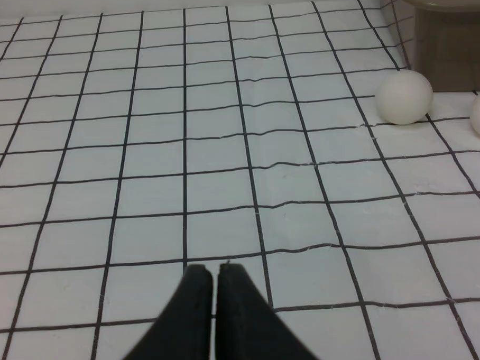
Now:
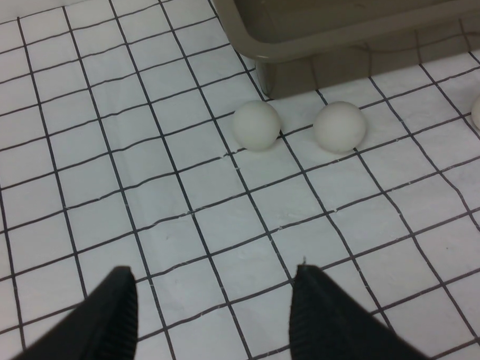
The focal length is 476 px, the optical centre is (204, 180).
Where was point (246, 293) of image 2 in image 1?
[365, 243]
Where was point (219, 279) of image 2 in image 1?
[335, 223]
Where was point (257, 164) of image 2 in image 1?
[397, 138]
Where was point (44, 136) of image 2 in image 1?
[182, 86]
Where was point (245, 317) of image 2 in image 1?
[360, 264]
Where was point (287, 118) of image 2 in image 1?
[438, 106]
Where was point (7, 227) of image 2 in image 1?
[127, 142]
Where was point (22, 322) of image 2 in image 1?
[116, 215]
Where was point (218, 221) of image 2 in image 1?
[343, 176]
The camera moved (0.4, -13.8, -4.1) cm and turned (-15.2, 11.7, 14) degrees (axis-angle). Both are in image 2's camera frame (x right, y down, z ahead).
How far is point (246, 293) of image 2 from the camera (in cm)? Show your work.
Same point in image 1: (365, 243)
Lens distortion: small
With the camera's turn undone = (365, 243) rotated by (15.2, -11.7, -14) degrees = (258, 89)
Disparity in y = 89 - 293 = -204 px
Pixels from centre = 89 - 180 = -91 px
Depth = (focal length * move down - pixels from centre * move ahead) / disparity = (476 * (-13.8) - (-91) * (-4.1)) / (-204) = (-6568.8 - 373.1) / (-204) = -6941.9 / (-204) = 34.0 cm
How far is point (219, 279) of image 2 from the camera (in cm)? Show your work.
Same point in image 1: (335, 223)
Lens distortion: small
With the camera's turn undone = (335, 223) rotated by (15.2, -11.7, -14) degrees = (227, 76)
Disparity in y = 76 - 279 = -203 px
Pixels from centre = 76 - 180 = -104 px
Depth = (focal length * move down - pixels from centre * move ahead) / disparity = (476 * (-13.8) - (-104) * (-4.1)) / (-203) = (-6568.8 - 426.4) / (-203) = -6995.2 / (-203) = 34.5 cm
